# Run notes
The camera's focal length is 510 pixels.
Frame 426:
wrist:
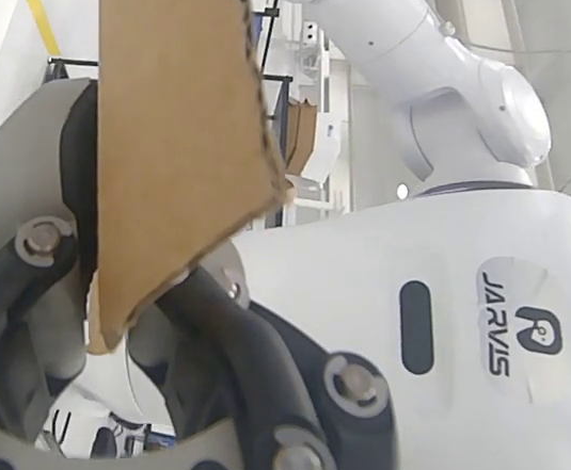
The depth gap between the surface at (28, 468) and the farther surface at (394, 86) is 51.9 cm.
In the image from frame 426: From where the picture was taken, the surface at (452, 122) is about 58.5 cm away.
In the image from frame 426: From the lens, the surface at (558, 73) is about 509.2 cm away.
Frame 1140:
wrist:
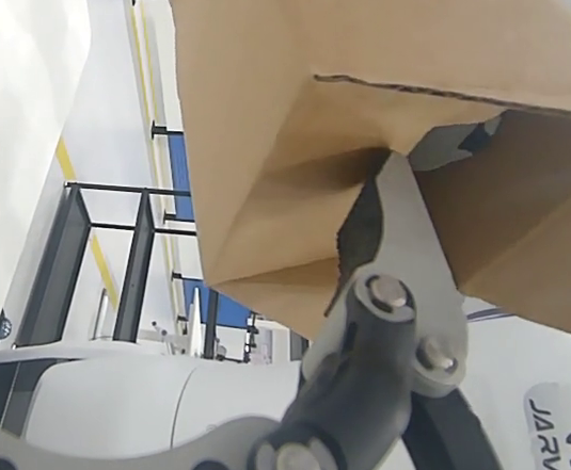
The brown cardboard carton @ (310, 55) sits 10.0 cm from the camera.
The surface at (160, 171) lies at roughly 432.0 cm from the camera.
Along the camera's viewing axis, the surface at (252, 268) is 16.1 cm out.
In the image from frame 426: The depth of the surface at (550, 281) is 46.0 cm.
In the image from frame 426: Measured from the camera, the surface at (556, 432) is 43.6 cm away.
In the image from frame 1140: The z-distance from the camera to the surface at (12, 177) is 43.4 cm.
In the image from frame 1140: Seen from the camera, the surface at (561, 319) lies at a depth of 17.0 cm.
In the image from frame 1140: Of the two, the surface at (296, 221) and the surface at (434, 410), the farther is the surface at (296, 221).
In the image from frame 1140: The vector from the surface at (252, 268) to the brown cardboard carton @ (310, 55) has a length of 7.6 cm.
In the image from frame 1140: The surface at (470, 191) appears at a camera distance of 17.2 cm.
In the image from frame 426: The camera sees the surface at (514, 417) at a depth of 43.1 cm.
